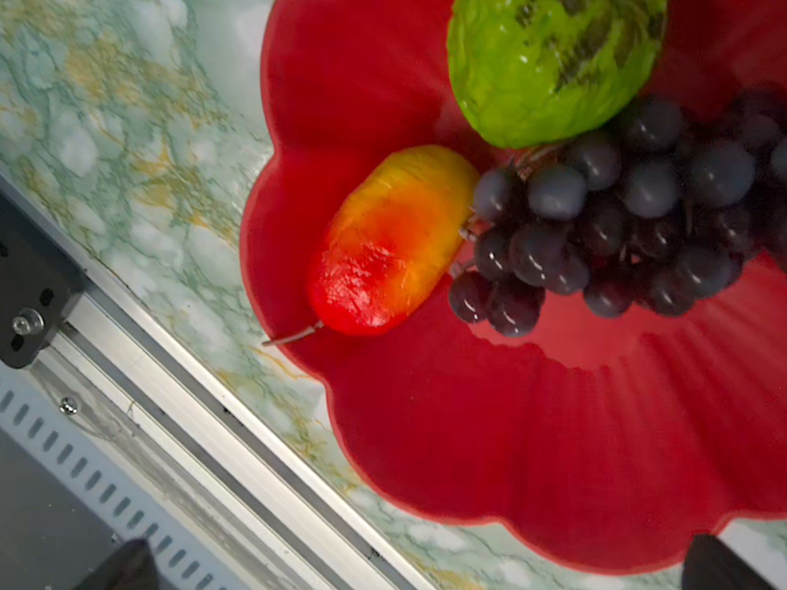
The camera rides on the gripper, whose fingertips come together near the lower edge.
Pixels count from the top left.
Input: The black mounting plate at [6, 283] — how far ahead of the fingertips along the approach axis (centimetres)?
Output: 17.8
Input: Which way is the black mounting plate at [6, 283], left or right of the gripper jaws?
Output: left
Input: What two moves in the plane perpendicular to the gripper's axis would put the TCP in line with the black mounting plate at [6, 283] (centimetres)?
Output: 20.8 left; 4.3 down
